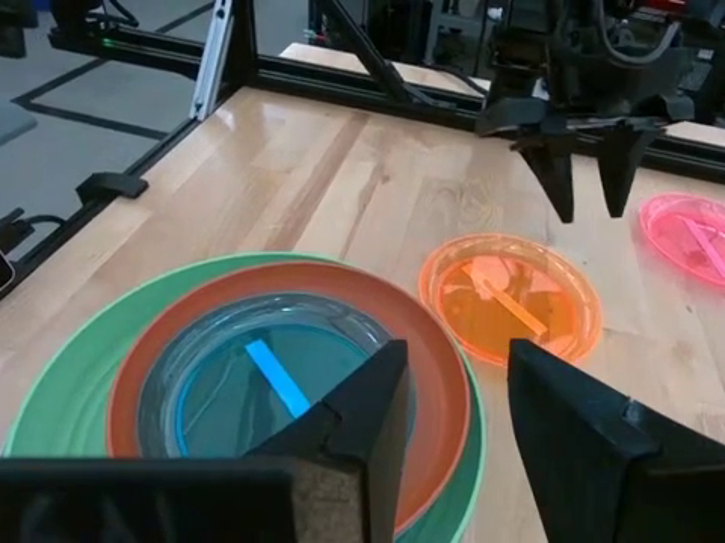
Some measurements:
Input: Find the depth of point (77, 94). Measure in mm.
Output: 2411 millimetres.
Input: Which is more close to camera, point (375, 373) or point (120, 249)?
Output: Point (375, 373).
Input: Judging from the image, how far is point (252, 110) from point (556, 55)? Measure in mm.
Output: 405 millimetres.
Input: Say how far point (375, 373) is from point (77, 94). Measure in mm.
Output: 2807 millimetres.
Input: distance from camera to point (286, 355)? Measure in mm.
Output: 323 millimetres.
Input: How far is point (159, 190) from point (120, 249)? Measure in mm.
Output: 90 millimetres.
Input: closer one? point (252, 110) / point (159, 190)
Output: Point (159, 190).
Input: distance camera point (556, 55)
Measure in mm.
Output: 357 millimetres.
